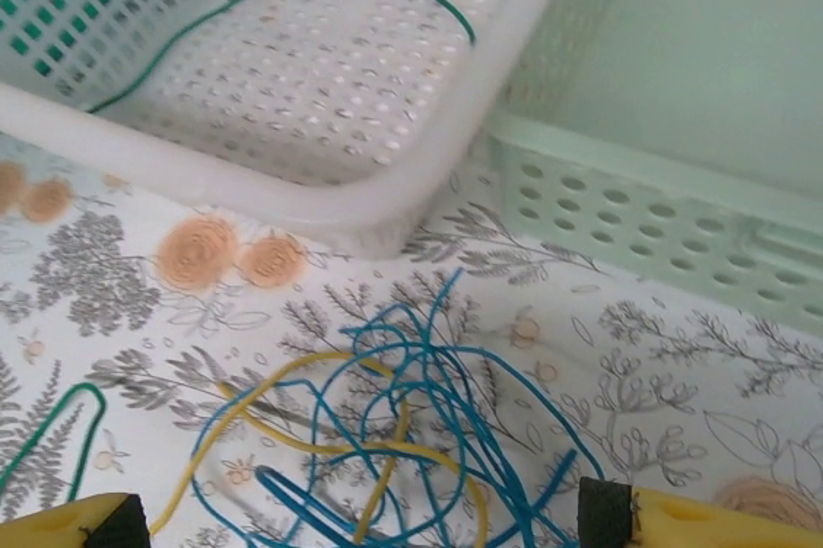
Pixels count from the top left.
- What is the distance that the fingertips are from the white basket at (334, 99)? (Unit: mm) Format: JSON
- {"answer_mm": 249}
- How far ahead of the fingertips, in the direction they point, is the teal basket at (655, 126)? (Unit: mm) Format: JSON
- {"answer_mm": 197}
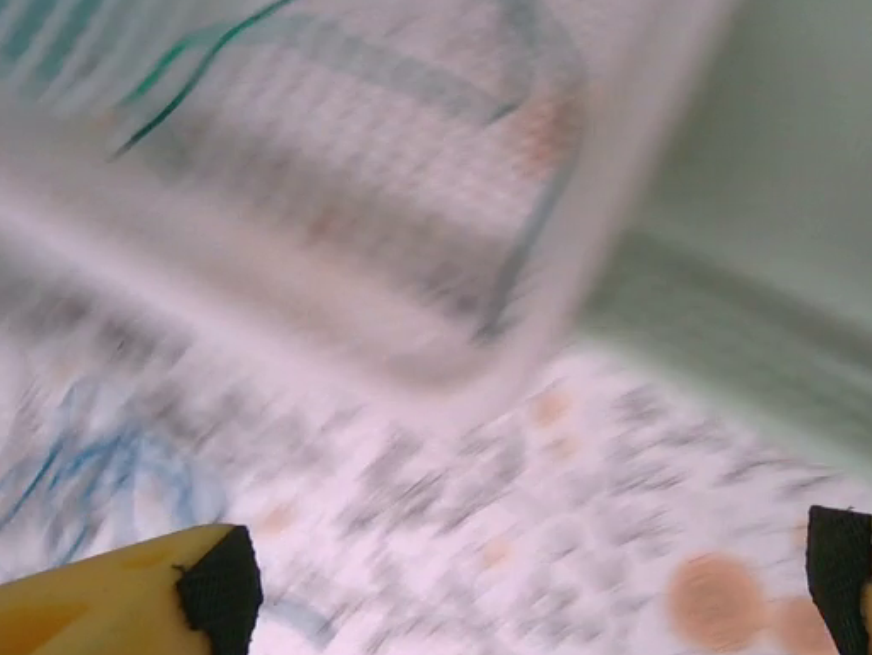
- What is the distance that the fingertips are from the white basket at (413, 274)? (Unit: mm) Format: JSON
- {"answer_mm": 224}
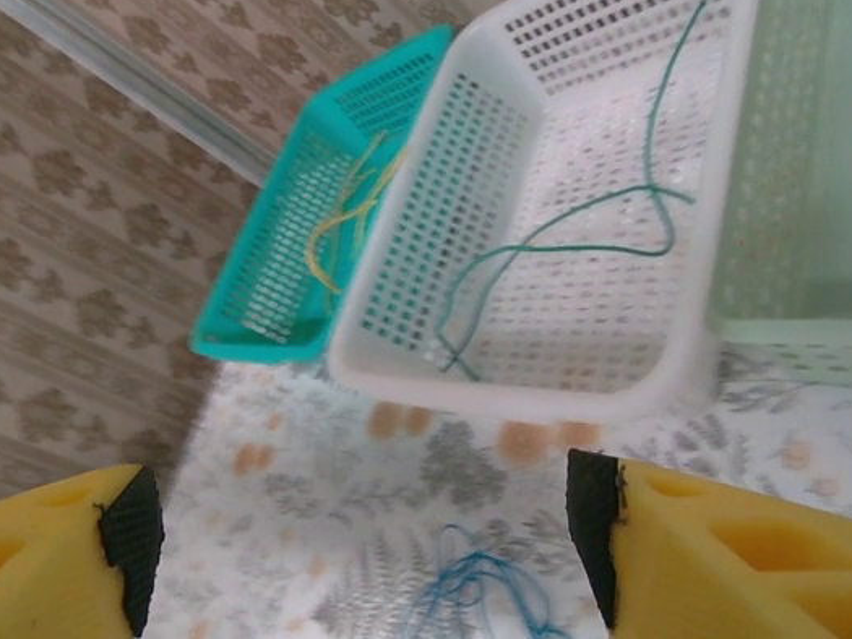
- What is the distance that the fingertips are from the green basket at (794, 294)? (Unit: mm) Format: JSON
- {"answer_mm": 333}
